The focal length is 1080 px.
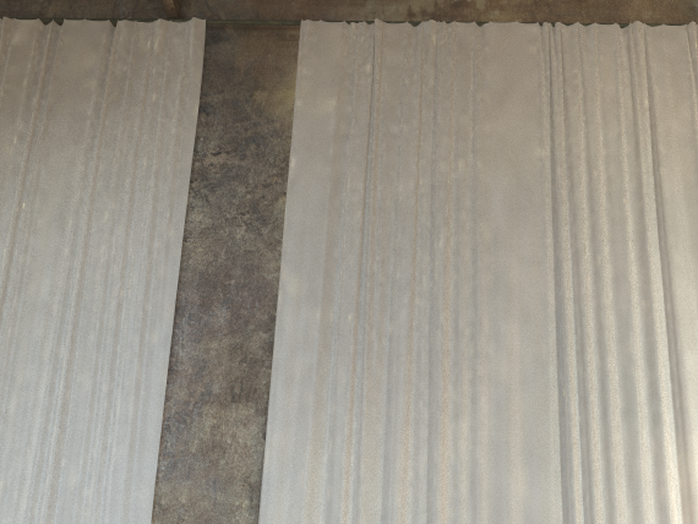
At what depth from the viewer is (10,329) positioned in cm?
984

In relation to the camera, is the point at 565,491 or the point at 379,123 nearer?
the point at 565,491

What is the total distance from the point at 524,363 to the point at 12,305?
15.3ft

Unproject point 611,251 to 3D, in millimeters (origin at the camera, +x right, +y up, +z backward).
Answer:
(2450, 95, -9969)

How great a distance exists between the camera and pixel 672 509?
8.72 meters

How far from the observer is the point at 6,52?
11.4m

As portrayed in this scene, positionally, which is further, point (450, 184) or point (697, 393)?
point (450, 184)

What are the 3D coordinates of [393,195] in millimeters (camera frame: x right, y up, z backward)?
(432, 632, -10370)

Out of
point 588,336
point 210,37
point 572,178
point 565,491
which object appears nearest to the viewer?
point 565,491

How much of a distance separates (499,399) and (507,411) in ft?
0.45

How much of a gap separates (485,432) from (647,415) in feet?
4.67

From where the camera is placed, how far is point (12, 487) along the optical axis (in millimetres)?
9142

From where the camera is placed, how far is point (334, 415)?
30.6 ft

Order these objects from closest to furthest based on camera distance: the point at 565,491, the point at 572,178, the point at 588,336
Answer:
the point at 565,491
the point at 588,336
the point at 572,178

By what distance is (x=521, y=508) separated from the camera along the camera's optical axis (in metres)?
8.84

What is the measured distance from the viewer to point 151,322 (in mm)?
9839

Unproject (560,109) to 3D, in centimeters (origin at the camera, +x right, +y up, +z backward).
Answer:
(209, 150, -1067)

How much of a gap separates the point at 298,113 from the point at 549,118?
248 centimetres

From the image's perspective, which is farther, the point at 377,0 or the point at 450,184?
the point at 377,0

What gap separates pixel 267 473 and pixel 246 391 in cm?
87

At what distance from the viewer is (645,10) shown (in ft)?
37.6

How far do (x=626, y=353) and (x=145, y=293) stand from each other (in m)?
4.39

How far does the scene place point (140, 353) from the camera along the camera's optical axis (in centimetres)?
967
